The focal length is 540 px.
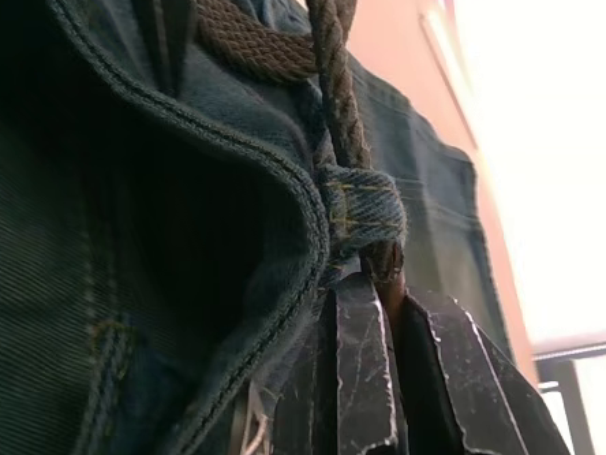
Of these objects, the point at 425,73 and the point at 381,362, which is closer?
the point at 381,362

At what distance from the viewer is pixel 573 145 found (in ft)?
2.53

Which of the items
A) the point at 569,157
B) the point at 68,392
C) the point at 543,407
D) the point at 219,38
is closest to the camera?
the point at 543,407

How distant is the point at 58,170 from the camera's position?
0.405 feet

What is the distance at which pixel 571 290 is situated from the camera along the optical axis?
723 mm

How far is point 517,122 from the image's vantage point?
0.82 meters

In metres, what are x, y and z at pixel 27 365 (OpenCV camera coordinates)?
(-0.053, 0.027, 0.108)

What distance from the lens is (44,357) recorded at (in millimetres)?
110

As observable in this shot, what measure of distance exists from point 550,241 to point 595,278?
0.08 meters

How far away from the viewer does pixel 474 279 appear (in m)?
0.43

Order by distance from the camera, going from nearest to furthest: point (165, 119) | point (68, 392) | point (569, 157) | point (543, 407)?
point (543, 407)
point (165, 119)
point (68, 392)
point (569, 157)

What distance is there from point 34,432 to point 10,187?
49mm

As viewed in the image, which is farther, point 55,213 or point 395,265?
point 55,213

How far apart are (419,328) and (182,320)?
75 millimetres

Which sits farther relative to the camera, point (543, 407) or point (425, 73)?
point (425, 73)

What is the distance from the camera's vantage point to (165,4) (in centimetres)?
12.8

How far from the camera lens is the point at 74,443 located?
4.33 inches

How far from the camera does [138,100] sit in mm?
95

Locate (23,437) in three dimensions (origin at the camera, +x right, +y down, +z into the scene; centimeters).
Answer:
(-5.2, 3.9, 10.3)

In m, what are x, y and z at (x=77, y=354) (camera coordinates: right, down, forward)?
(-0.047, 0.027, 0.116)

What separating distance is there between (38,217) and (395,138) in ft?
0.90
